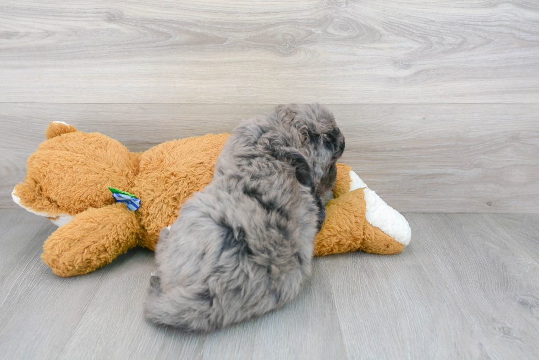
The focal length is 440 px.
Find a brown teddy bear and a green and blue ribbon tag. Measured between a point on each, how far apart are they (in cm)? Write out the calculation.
Brown teddy bear: at (160, 199), depth: about 55.4 cm
Green and blue ribbon tag: at (126, 198), depth: about 56.2 cm
Offset across the image: about 4.6 cm
Depth offset = 56.2 - 55.4 = 0.8 cm
Distance = sqrt(offset across the image^2 + depth offset^2) = sqrt(4.6^2 + 0.8^2) = 4.7 cm
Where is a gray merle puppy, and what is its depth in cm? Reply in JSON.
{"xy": [248, 223], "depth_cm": 45.1}
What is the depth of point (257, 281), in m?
0.446
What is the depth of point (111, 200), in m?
0.570
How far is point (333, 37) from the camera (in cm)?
61.4
